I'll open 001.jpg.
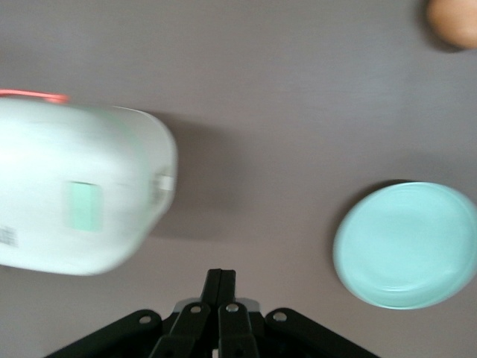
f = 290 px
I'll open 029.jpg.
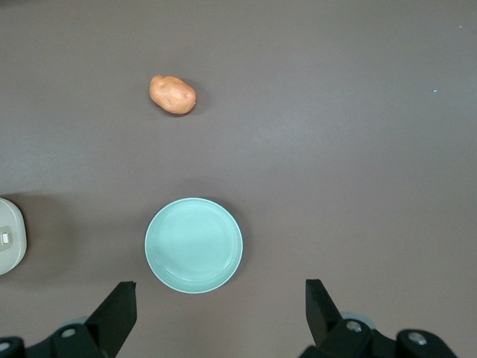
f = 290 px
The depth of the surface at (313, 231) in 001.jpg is 17.1 in.
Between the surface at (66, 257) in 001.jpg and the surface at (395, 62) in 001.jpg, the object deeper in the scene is the surface at (395, 62) in 001.jpg.
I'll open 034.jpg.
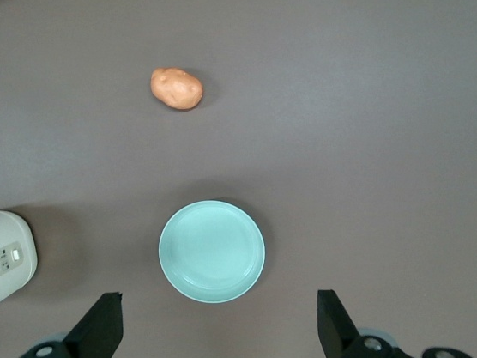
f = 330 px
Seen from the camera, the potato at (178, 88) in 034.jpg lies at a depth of 21.8 in.
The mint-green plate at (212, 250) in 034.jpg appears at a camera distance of 25.1 in.
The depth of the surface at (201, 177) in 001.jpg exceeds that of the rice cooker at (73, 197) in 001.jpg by 7.3 in.
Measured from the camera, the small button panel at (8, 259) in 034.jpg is 22.6 in away.
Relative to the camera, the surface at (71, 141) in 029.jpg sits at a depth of 23.2 in.
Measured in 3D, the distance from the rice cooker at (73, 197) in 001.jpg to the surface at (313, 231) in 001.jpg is 12.7 in.
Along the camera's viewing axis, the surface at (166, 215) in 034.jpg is 25.2 in out.
